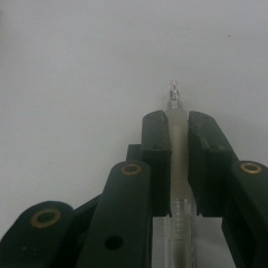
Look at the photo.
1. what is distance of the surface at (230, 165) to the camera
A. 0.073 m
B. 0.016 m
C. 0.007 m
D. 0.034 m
A
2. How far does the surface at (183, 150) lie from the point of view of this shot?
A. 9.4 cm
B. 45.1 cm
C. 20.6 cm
A
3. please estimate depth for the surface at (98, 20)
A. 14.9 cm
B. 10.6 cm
A
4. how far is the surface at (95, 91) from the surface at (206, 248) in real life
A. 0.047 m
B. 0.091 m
B
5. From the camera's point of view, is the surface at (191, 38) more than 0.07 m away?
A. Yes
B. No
A
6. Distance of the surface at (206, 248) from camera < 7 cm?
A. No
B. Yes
A
